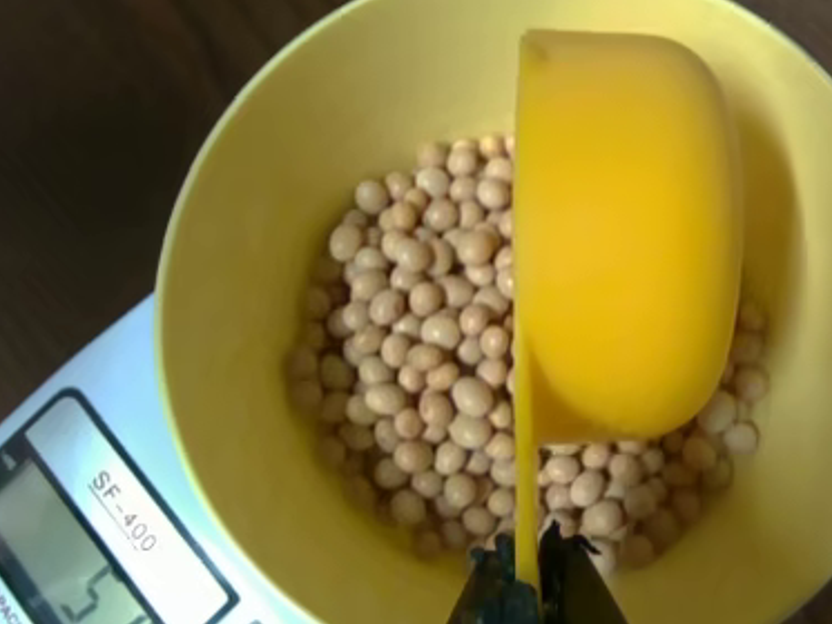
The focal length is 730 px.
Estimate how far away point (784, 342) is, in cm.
13.4
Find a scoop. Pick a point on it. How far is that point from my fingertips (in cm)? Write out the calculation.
Where the fingertips would meet: pixel (511, 619), depth: about 9.5 cm
Scoop: pixel (625, 159), depth: about 9.5 cm
Ahead = object depth - fingertip depth = 9.5 - 9.5 = 0.0 cm
Right of the fingertips: about 1.5 cm
Down from the fingertips: about -6.0 cm
Total distance = sqrt(ahead^2 + right^2 + down^2) = sqrt(0.0^2 + 1.5^2 + (-6.0)^2) = 6.2 cm
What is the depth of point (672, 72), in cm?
10.2
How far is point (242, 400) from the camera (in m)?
0.12
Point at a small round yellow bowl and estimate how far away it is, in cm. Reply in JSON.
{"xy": [393, 79], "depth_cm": 13.5}
